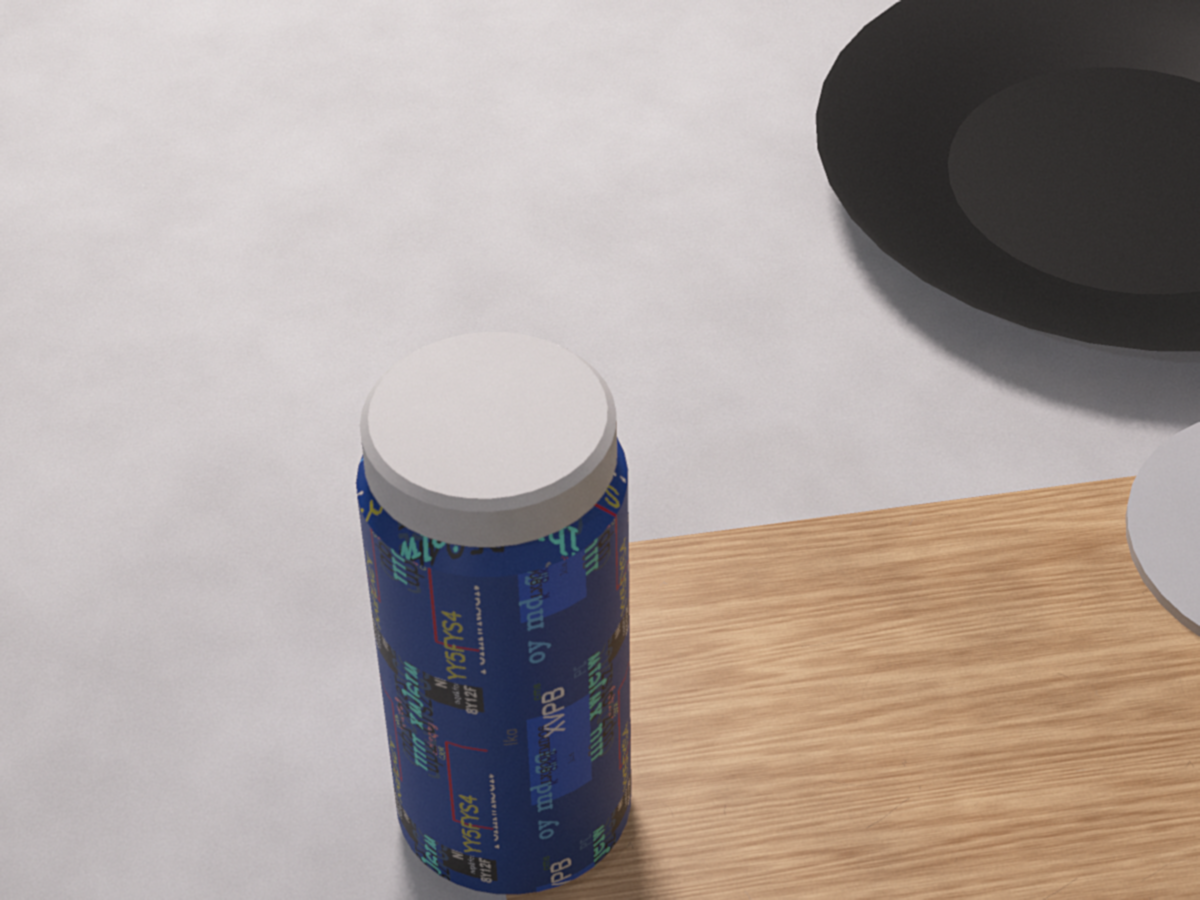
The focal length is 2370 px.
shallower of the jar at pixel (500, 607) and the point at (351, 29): the jar at pixel (500, 607)
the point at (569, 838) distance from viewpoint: 59 centimeters
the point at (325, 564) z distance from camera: 69 centimeters
